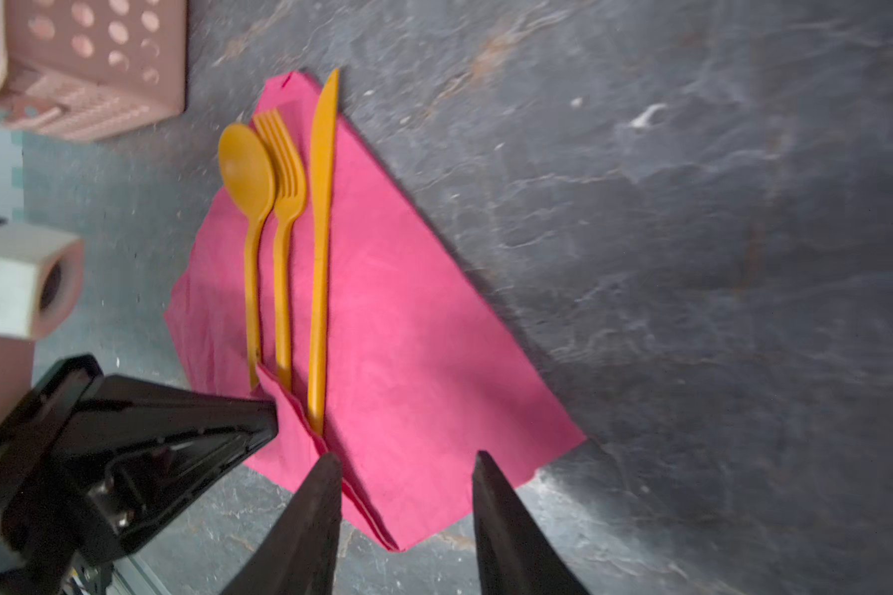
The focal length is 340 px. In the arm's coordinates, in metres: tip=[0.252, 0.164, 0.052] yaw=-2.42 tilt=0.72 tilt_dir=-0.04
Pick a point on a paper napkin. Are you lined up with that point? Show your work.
Paper napkin: pixel (403, 336)
Spot straight below the gripper: (456, 429)
Gap right in the picture ≈ -0.024 m
Gap up in the picture ≈ 0.032 m
Picture right, in the arm's axes = (cos(yaw), sin(yaw)) = (cos(-2.42), sin(-2.42)) = (-0.751, -0.661)
Picture up, in the arm's axes = (-sin(yaw), cos(yaw)) = (0.661, -0.751)
Move = gap right × picture right + gap up × picture up = -0.024 × (-0.751, -0.661) + 0.032 × (0.661, -0.751) = (0.039, -0.008) m
New position = tip + move = (0.252, 0.164) + (0.039, -0.008) = (0.291, 0.156) m
Distance to move = √(0.039² + (-0.008)²) = 0.040 m
Lined up (within 0.02 m)? 0.040 ≥ 0.02, so no
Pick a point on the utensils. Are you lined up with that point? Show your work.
Utensils: pixel (282, 250)
Spot straight below the gripper: (456, 429)
Gap right in the picture ≈ -0.093 m
Gap up in the picture ≈ 0.068 m
Picture right, in the arm's axes = (cos(yaw), sin(yaw)) = (cos(-2.42), sin(-2.42)) = (-0.751, -0.661)
Picture up, in the arm's axes = (-sin(yaw), cos(yaw)) = (0.661, -0.751)
Move = gap right × picture right + gap up × picture up = -0.093 × (-0.751, -0.661) + 0.068 × (0.661, -0.751) = (0.115, 0.010) m
New position = tip + move = (0.252, 0.164) + (0.115, 0.010) = (0.367, 0.174) m
Distance to move = √(0.115² + 0.010²) = 0.115 m
Lined up (within 0.02 m)? 0.115 ≥ 0.02, so no
